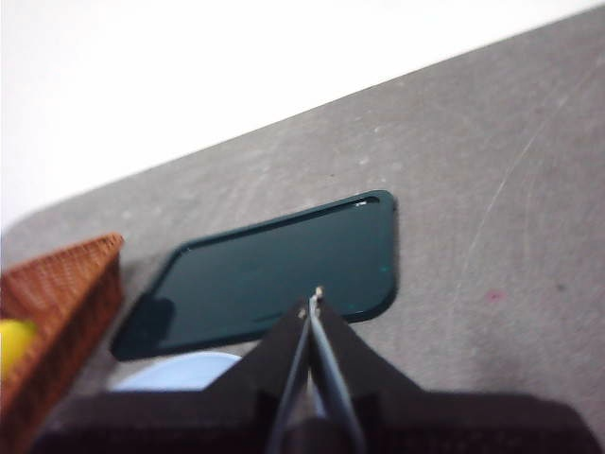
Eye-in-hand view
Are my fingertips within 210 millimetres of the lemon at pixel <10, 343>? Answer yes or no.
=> No
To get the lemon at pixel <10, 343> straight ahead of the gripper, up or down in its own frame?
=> Down
